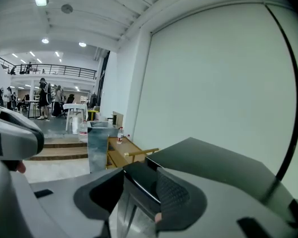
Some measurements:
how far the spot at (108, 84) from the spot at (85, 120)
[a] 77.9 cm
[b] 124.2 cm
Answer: [b] 124.2 cm
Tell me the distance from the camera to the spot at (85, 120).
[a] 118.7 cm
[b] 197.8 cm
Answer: [b] 197.8 cm
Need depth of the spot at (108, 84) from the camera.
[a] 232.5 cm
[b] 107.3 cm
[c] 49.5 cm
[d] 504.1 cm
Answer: [a] 232.5 cm
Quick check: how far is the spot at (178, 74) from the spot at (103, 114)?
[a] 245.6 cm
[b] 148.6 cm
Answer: [a] 245.6 cm
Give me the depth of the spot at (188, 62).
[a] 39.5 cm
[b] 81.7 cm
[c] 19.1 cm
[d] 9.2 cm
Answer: [b] 81.7 cm
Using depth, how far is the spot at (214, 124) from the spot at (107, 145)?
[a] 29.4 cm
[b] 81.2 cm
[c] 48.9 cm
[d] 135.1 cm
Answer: [d] 135.1 cm
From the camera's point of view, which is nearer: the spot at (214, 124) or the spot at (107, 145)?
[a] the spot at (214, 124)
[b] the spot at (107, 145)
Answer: [a] the spot at (214, 124)
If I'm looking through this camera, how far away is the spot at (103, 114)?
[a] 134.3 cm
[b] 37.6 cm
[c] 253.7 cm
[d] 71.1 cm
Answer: [c] 253.7 cm
